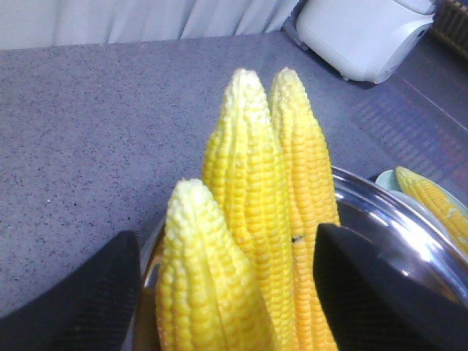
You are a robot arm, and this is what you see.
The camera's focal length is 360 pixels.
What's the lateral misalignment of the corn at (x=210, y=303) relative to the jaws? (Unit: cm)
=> left by 0.5 centimetres
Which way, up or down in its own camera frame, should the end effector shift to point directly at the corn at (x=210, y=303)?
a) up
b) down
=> b
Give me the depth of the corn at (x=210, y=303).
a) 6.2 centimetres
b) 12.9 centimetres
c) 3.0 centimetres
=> b
